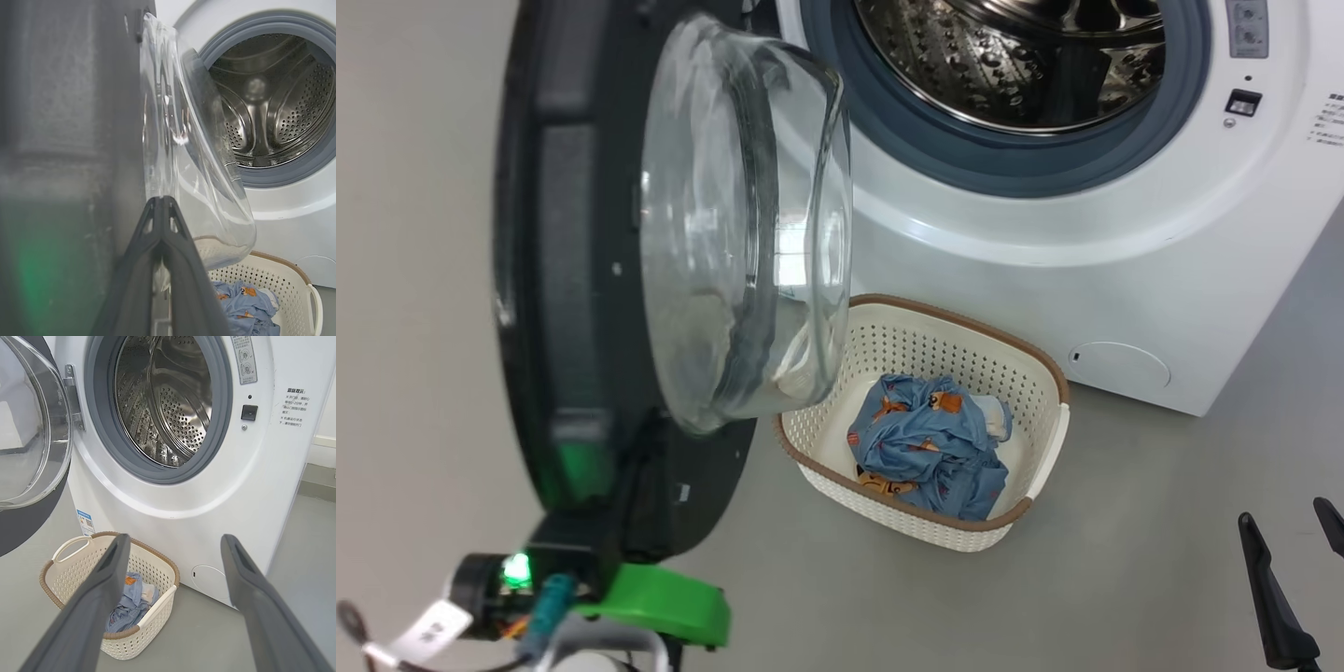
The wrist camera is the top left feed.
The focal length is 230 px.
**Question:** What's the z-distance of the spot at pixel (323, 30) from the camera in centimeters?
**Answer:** 34.6 cm.

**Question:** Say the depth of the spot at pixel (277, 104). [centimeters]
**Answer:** 71.2 cm.

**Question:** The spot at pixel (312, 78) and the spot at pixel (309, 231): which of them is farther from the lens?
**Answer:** The spot at pixel (312, 78).

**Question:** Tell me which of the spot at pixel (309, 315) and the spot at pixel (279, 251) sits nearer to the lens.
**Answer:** The spot at pixel (309, 315).

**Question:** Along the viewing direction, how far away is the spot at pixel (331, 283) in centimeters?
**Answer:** 57.1 cm.

